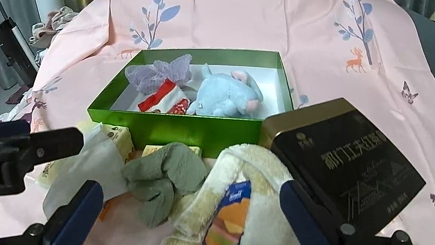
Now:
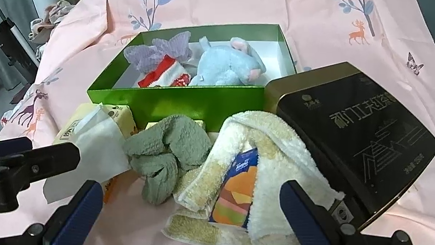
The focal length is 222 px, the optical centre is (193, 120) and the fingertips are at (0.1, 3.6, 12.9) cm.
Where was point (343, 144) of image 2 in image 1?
[332, 183]
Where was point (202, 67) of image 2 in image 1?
[201, 95]
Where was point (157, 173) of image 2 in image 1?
[153, 197]
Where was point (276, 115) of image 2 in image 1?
[271, 151]
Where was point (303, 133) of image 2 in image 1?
[295, 171]
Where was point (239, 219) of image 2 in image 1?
out of view
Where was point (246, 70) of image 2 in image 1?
[244, 101]
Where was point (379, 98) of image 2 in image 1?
[370, 138]
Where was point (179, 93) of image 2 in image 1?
[178, 120]
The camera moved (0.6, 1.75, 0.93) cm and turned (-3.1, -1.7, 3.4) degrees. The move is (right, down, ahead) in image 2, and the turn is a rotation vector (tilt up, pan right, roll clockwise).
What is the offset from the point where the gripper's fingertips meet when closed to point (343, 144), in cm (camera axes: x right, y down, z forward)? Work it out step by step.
Match in image 1: (332, 183)
Lens distortion: too large to triangulate
Depth by eye ~ 12.6 cm
Right of the camera ~ 10.2 cm
Down from the camera ~ 1.6 cm
Offset = (right, down, depth) - fingertips = (10.2, 1.6, 12.6) - (0.1, 3.6, 12.9) = (10.1, -2.0, -0.3) cm
Would closing now pinch that exact spot? no
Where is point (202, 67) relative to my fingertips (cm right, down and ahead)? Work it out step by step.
Match in image 1: (201, 95)
Lens distortion: small
With the camera's turn undone = (201, 95) rotated by (3.1, 1.7, -3.4) degrees = (206, 82)
Disparity in y = 82 - 67 = 15 px
Pixels from centre = 82 - 120 = -38 px
Depth = (focal length * move down - pixels from centre * move ahead) / disparity = (222 * 1.75 - (-38) * 0.93) / 15 = (388.5 - (-35.34)) / 15 = 423.84 / 15 = 28.3 cm
Right of the camera = (x - centre x) * depth / focal length = (202 - 193) * 28.3 / 222 = 1.1 cm
Down from the camera = (y - centre y) * depth / focal length = (67 - 120) * 28.3 / 222 = -6.8 cm
Offset = (right, down, depth) - fingertips = (1.1, -6.8, 28.3) - (0.1, 3.6, 12.9) = (1.0, -10.4, 15.4) cm
Would closing now pinch that exact spot? no
